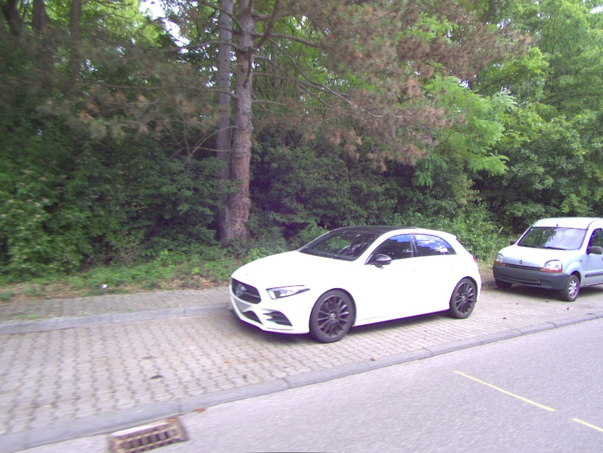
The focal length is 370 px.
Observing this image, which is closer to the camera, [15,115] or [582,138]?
[15,115]

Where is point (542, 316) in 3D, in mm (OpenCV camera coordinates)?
(4124, 1476, 6476)

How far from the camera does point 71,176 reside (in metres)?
6.95

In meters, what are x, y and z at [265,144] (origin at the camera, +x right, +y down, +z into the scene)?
(-1.01, -2.15, 10.12)

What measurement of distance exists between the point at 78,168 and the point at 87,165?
0.23m

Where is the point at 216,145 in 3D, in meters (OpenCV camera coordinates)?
(-2.15, -1.96, 9.30)

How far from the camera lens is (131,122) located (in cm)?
556

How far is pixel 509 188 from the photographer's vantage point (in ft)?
49.5

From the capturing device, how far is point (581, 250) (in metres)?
8.42

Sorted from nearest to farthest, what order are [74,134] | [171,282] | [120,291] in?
[120,291] → [171,282] → [74,134]

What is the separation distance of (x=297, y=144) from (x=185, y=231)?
3.77 metres

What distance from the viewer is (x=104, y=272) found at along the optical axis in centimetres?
643

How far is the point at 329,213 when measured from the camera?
1078 cm

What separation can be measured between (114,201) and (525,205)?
13.7 metres

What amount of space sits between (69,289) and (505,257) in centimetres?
901

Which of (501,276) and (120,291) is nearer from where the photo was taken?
(120,291)

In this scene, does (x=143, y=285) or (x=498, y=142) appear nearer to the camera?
(x=143, y=285)

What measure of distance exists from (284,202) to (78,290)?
510 cm

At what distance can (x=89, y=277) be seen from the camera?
6610 millimetres

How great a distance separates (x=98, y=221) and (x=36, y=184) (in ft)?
4.78

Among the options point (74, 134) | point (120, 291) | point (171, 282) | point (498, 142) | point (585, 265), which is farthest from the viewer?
point (498, 142)

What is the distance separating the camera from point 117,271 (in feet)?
22.8

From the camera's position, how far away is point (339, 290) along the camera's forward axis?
15.9 feet
